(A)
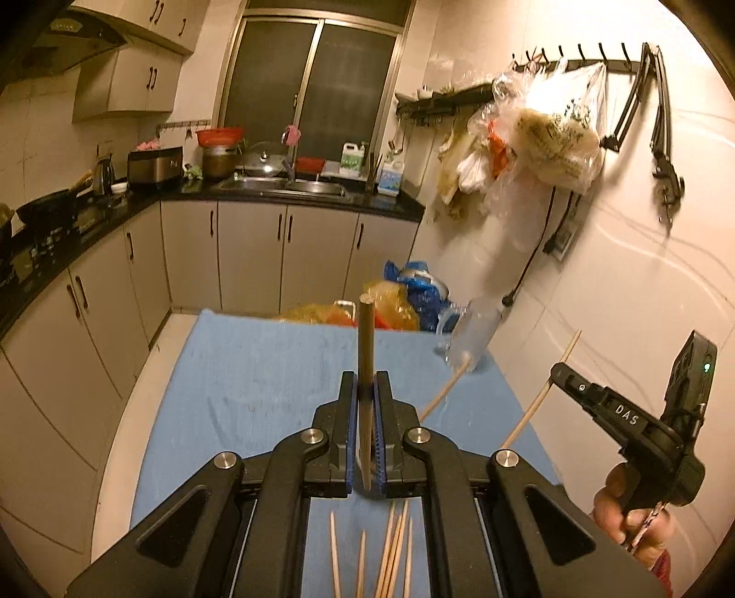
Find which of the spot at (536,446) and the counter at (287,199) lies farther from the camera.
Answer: The counter at (287,199)
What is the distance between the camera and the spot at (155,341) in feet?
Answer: About 4.2ft
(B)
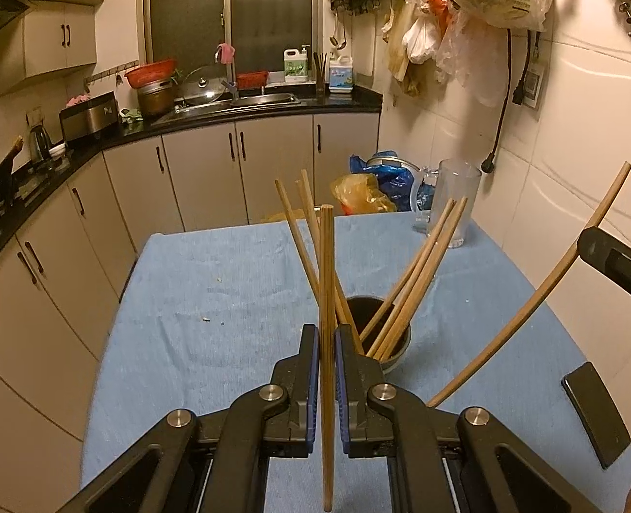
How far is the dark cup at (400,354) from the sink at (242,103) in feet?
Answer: About 4.9ft
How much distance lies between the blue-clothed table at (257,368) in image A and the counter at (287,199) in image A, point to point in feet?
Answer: About 3.4ft
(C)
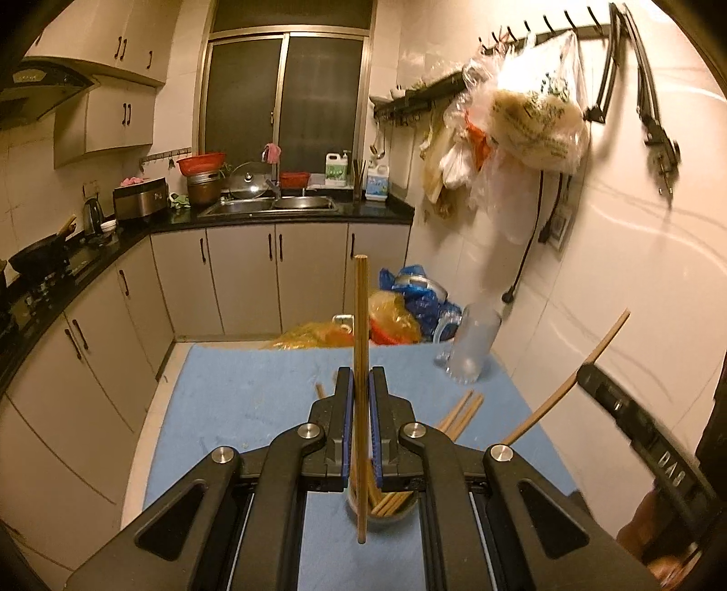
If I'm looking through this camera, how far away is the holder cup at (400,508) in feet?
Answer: About 0.8ft
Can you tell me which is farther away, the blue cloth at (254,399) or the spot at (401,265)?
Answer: The spot at (401,265)
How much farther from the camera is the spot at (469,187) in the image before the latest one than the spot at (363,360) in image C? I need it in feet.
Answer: 1.1ft
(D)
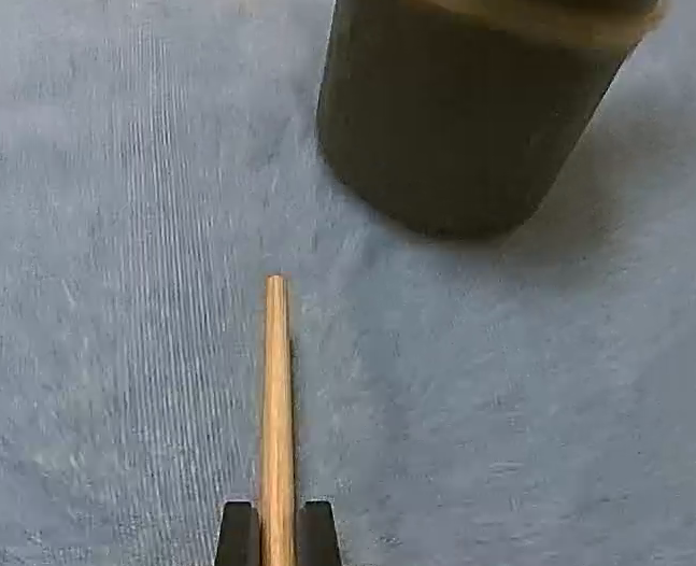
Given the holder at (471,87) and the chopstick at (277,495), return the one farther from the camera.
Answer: The holder
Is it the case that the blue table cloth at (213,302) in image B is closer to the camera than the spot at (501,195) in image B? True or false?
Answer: True
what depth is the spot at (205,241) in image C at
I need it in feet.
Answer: About 4.0ft
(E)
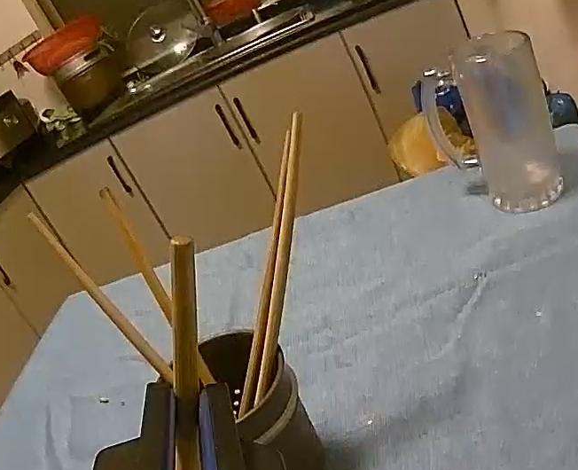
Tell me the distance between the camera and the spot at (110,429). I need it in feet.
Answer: About 1.4ft
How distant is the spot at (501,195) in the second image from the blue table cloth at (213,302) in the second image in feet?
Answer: About 2.3ft
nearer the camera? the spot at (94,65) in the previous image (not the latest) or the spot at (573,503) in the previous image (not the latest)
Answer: The spot at (573,503) in the previous image (not the latest)
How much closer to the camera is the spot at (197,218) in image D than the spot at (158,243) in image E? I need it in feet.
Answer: 4.9ft
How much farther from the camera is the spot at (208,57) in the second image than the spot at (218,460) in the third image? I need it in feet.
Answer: 4.6ft
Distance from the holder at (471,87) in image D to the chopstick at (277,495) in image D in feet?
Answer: About 0.3ft
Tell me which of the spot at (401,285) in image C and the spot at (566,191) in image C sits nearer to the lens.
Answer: The spot at (566,191) in image C
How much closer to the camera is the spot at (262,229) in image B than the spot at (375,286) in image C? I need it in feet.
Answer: 3.2ft
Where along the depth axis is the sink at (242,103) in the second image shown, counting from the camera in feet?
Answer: About 4.5ft
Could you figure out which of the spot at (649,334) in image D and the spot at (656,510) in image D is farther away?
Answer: The spot at (649,334) in image D
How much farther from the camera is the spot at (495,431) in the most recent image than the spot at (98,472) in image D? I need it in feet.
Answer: 0.5ft
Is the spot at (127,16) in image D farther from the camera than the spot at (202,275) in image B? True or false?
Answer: False
